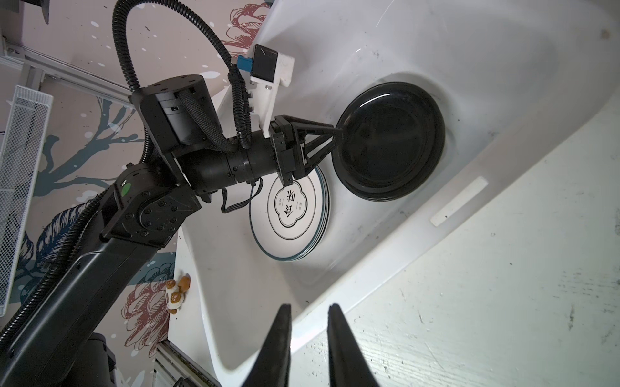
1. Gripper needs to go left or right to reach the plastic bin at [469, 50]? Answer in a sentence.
From the hand's current position, the plastic bin at [469, 50] is to the right.
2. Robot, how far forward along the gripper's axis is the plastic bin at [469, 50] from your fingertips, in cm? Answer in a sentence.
Along the tool axis, the plastic bin at [469, 50] sits beyond the tool tip by 24.7 centimeters.
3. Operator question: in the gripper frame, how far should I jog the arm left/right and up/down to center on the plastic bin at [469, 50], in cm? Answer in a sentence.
To line the gripper up with the plastic bin at [469, 50] in its own frame, it should move 20.2 centimeters right and 11.1 centimeters up.
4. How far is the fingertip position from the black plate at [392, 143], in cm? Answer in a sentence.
The distance from the fingertips to the black plate at [392, 143] is 25.8 centimeters.
